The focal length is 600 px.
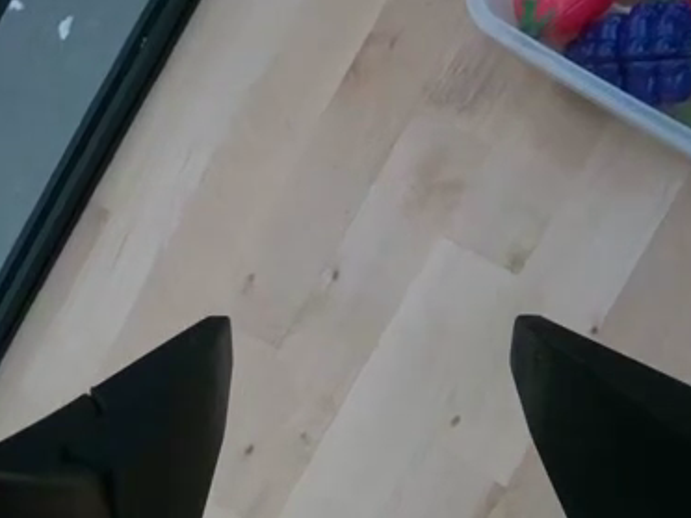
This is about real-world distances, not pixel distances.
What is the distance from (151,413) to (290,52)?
0.33m

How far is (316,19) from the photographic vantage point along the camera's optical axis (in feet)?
1.18

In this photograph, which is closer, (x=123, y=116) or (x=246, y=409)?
(x=246, y=409)

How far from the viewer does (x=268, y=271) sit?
35.2 cm

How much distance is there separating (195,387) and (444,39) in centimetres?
30.6

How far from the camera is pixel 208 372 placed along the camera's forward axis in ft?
0.29

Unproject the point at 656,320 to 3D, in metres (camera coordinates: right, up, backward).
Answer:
(0.154, -0.030, -0.305)

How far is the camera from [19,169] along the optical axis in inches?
55.81

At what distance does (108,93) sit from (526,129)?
0.822 feet

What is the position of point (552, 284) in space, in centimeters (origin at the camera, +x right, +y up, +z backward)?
(10.7, -1.3, -31.7)

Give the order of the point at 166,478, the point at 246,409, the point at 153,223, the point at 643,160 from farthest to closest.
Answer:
the point at 153,223 > the point at 246,409 > the point at 643,160 > the point at 166,478

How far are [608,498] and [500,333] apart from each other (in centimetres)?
24.6

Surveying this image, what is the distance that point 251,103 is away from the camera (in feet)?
1.20

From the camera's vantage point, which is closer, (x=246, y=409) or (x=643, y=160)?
(x=643, y=160)

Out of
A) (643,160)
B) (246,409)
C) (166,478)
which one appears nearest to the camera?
(166,478)

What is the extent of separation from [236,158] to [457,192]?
0.13 m

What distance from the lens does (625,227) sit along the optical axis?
1.024 feet

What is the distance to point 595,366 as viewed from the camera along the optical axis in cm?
8.4

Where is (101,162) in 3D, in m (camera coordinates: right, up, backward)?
(-0.156, 0.062, -0.376)

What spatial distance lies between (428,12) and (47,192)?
256 millimetres

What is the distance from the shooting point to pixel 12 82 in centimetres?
144.9

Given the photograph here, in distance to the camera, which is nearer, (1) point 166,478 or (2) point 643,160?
(1) point 166,478

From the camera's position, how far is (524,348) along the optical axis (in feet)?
0.34
